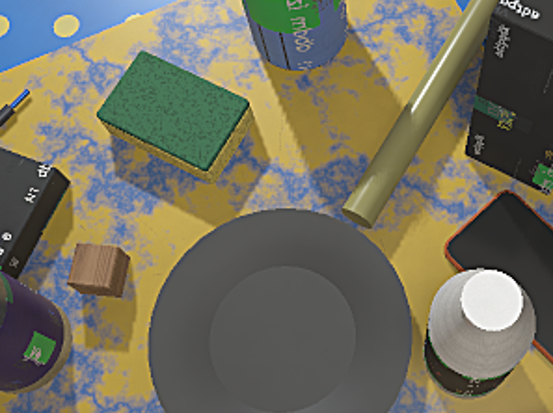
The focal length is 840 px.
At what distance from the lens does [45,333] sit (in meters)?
0.55

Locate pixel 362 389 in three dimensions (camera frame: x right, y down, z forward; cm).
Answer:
(5.6, 11.8, 54.7)

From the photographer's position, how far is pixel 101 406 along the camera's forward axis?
0.58 metres

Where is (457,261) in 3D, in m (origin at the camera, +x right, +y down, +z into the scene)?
(0.123, 0.038, 0.569)

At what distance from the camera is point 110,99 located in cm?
61.9

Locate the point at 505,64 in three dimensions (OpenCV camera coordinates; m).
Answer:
(0.128, -0.080, 0.461)

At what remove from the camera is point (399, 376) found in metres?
0.54

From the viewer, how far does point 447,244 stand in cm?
57.4

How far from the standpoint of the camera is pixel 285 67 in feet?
2.09

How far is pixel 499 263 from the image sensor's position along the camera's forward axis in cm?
56.4

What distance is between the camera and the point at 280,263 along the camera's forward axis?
1.931 feet

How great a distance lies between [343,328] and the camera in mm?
569
